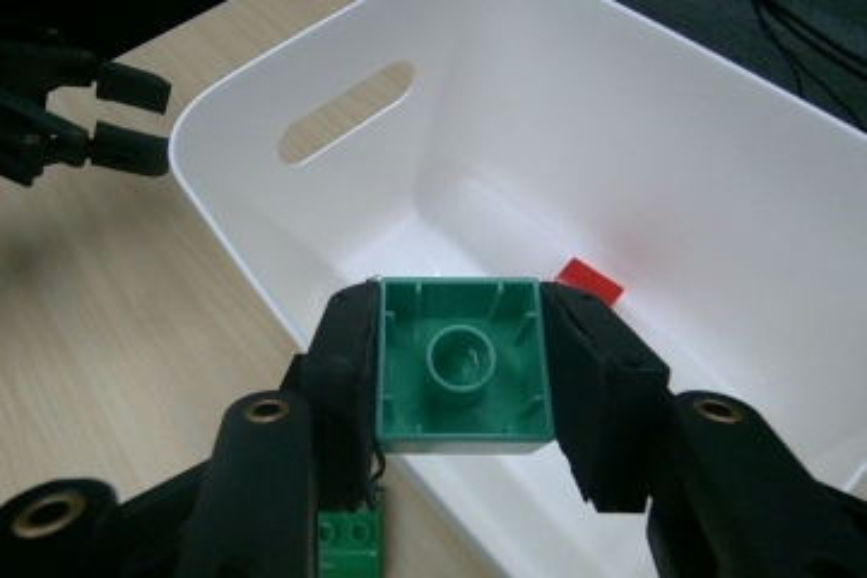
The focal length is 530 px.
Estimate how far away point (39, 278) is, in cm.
34.7
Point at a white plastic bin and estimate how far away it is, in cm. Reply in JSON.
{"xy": [579, 138], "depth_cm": 27.0}
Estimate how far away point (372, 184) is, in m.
0.31
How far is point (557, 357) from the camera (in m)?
0.09
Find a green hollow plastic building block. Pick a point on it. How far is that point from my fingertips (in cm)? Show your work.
Where the fingertips would meet: pixel (454, 319), depth ≈ 11.2 cm
Green hollow plastic building block: pixel (466, 403), depth ≈ 9.4 cm
Ahead = object depth - fingertip depth = 9.4 - 11.2 = -1.8 cm
Right of the fingertips ≈ 0.1 cm
Down from the fingertips ≈ 1.4 cm
Distance = sqrt(ahead^2 + right^2 + down^2) = sqrt((-1.8)^2 + 0.1^2 + 1.4^2) = 2.3 cm
